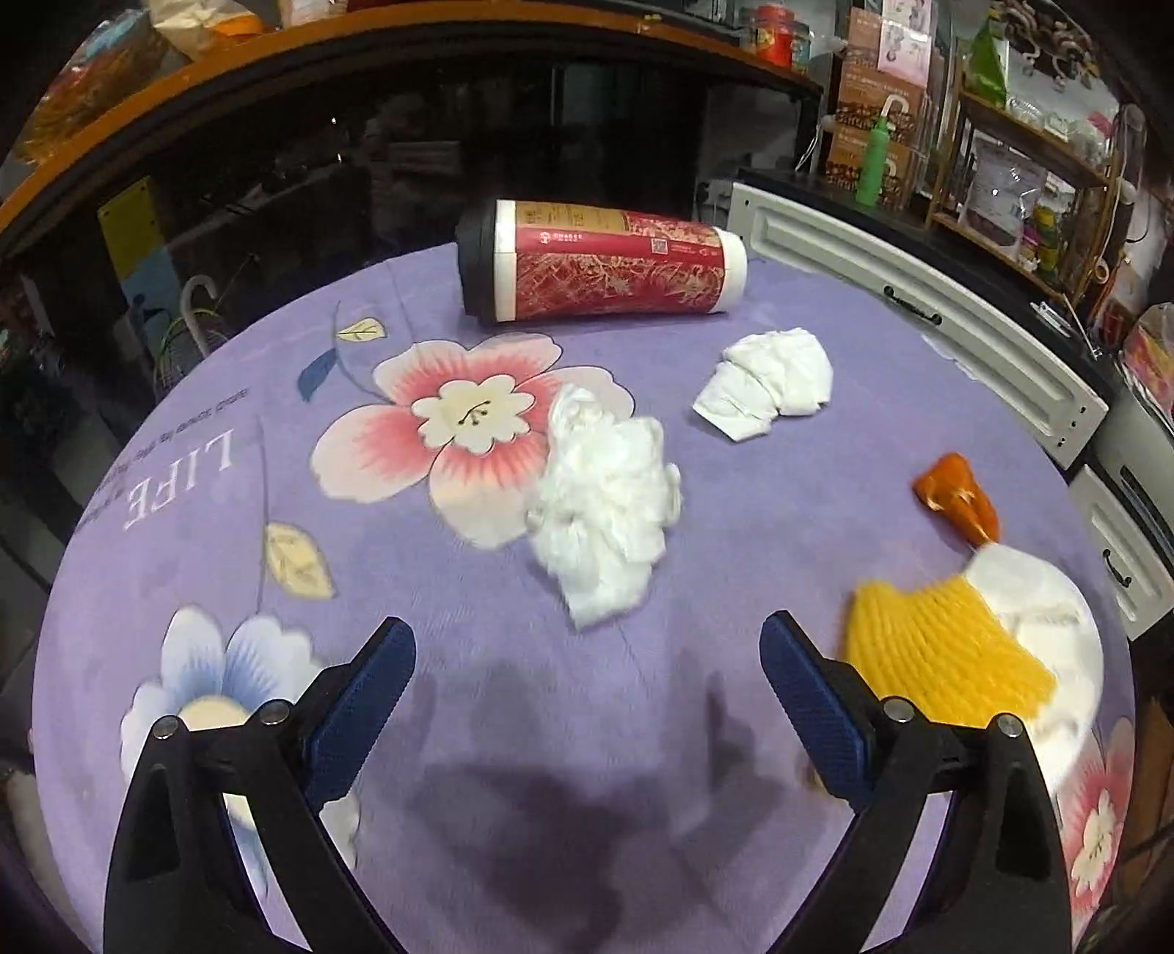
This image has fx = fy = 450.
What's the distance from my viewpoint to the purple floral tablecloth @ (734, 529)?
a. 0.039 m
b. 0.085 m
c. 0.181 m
c. 0.181 m
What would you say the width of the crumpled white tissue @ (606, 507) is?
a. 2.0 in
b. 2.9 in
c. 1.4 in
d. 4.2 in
a. 2.0 in
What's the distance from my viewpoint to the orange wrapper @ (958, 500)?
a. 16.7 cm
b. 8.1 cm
a. 16.7 cm
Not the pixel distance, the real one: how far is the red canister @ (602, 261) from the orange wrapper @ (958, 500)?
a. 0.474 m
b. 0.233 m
b. 0.233 m
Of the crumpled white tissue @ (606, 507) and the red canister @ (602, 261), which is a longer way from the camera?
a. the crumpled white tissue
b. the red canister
b. the red canister
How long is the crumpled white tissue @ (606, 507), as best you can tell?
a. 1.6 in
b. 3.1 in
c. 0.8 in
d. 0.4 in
b. 3.1 in
